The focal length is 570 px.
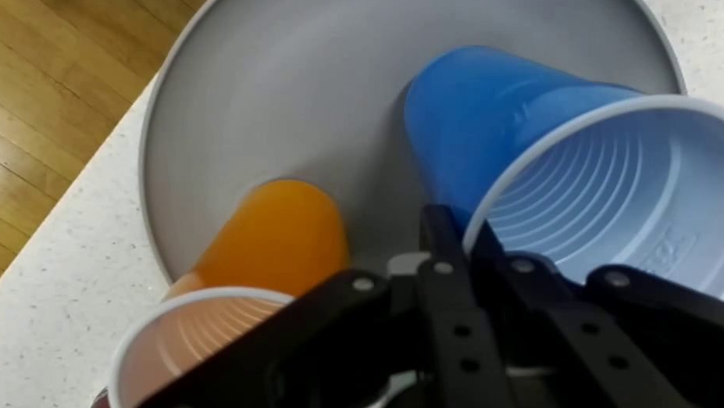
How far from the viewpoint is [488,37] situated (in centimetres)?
25.9

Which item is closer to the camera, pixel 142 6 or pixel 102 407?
pixel 102 407

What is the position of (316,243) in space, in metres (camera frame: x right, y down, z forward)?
(-0.018, 0.015, 0.225)

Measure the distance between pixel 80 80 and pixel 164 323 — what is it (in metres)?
1.07

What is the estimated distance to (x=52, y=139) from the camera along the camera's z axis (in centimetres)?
116.6

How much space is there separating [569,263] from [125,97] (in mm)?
1103

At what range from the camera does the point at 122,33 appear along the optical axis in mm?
1077

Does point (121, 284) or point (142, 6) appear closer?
point (121, 284)

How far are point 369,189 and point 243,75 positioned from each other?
0.276 ft

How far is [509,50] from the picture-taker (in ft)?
0.86

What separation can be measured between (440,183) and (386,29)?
0.10 m

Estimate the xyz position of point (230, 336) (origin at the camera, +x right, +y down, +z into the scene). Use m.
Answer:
(-0.060, 0.060, 0.261)

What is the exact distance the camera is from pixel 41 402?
34.7cm

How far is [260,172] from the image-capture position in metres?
0.28

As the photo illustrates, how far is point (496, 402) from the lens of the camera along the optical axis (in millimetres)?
80

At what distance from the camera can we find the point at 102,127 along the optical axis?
1.16 meters

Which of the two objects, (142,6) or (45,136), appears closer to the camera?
(142,6)
